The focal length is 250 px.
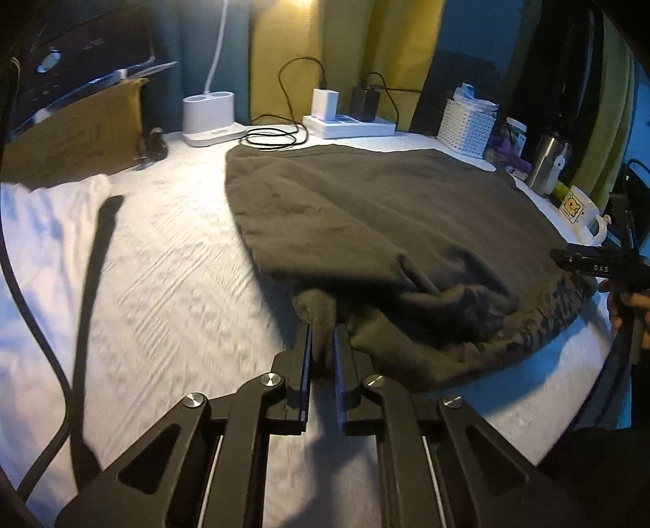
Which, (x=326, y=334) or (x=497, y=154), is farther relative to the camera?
(x=497, y=154)

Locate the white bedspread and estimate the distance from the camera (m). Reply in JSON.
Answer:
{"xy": [175, 276], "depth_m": 0.161}

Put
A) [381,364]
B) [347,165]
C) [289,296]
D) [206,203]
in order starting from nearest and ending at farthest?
[381,364] → [289,296] → [206,203] → [347,165]

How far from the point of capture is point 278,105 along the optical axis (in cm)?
39.7

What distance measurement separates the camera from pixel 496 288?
0.599 ft

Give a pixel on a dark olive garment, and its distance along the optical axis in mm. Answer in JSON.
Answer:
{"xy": [386, 211], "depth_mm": 216}

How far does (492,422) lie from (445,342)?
0.073 meters

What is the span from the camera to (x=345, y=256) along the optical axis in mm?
145

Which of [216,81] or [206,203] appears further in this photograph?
[216,81]

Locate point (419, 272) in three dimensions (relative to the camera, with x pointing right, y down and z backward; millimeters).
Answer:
(59, 3, -146)

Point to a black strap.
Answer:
(98,252)

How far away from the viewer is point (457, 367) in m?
0.122

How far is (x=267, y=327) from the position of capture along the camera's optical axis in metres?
0.149

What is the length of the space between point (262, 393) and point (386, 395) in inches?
1.55

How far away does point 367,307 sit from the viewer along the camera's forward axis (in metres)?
0.136

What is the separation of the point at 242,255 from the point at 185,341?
3.14 inches

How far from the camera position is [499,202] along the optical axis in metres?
0.307

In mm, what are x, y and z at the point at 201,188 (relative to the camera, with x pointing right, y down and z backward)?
(-134, -88, -241)

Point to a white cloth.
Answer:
(37, 228)

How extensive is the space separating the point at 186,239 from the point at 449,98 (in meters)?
0.598

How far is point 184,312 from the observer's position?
0.145m
